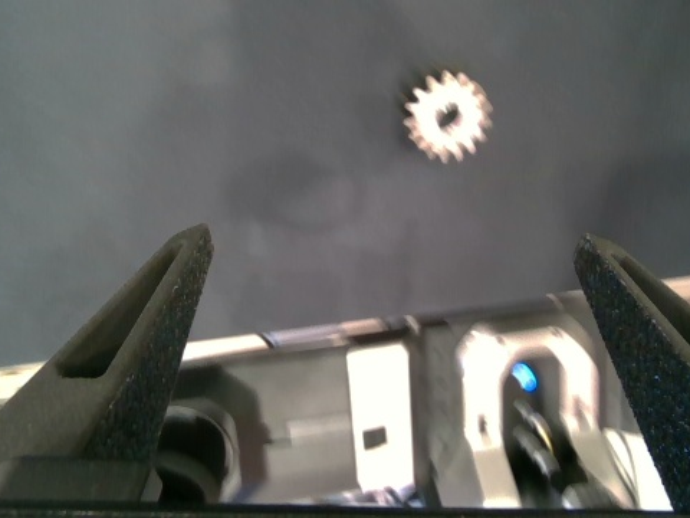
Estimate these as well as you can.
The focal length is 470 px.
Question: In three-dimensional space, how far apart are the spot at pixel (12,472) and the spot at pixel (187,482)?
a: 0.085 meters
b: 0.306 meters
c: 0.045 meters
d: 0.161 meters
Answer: b

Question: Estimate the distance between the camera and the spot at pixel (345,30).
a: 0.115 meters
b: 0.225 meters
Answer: b

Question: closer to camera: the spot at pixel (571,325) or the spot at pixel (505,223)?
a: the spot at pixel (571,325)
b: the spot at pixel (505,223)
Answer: b

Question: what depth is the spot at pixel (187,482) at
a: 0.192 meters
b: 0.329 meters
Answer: b

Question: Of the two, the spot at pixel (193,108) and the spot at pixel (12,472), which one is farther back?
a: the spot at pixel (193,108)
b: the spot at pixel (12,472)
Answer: a

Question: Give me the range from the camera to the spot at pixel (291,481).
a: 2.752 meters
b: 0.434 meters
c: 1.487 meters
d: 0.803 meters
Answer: b

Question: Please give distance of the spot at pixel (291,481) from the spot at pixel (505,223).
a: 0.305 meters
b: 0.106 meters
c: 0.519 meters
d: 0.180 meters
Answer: a

